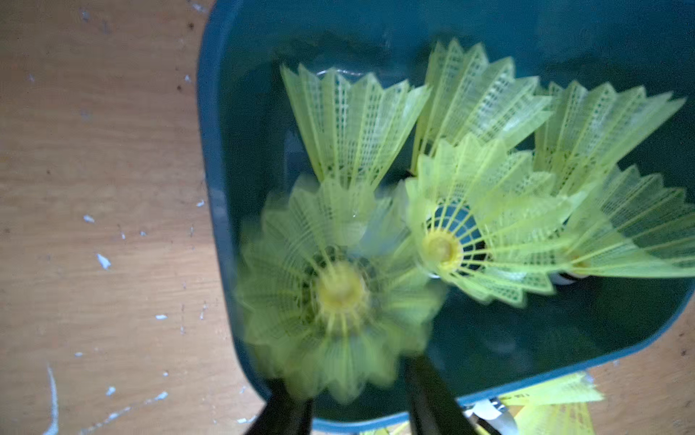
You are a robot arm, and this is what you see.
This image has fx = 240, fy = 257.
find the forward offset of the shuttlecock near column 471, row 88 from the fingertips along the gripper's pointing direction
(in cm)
Around 6.5 cm
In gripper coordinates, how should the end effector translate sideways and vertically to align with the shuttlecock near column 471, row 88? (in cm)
Right: 5.5 cm; up: 8.8 cm
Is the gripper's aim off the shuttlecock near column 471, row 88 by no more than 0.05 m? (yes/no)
No
